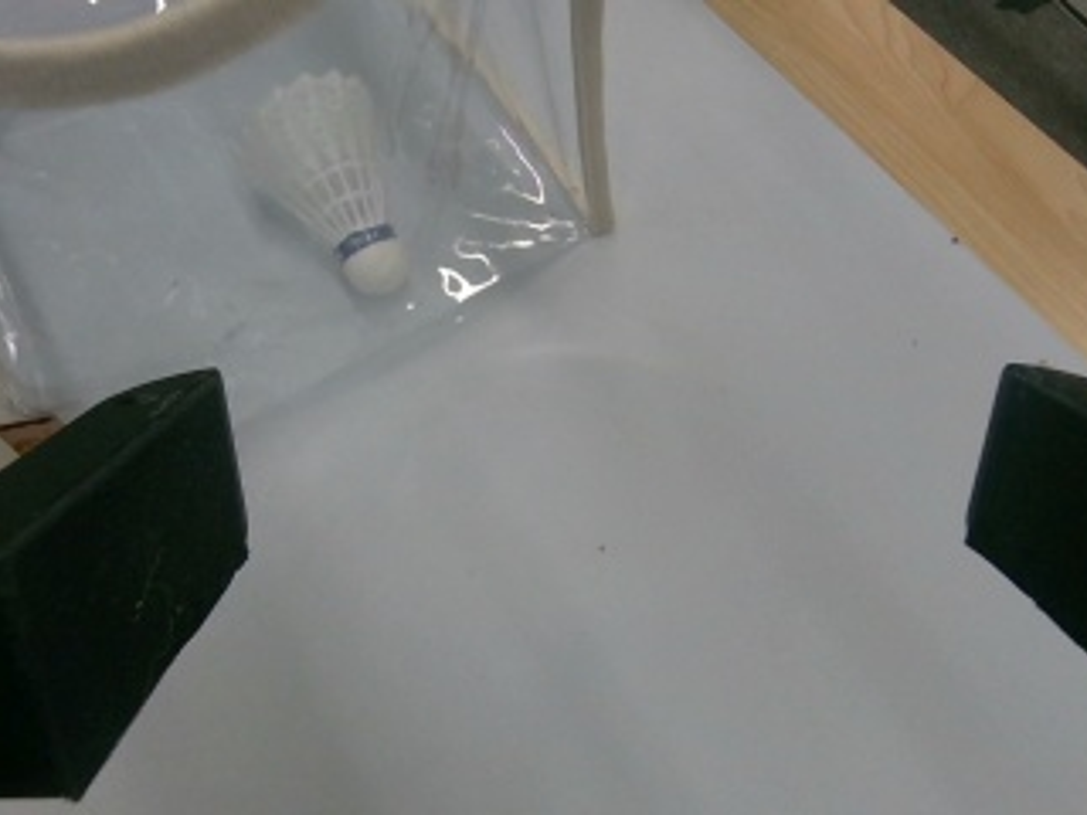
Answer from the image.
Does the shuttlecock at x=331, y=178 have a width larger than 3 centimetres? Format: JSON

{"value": true}

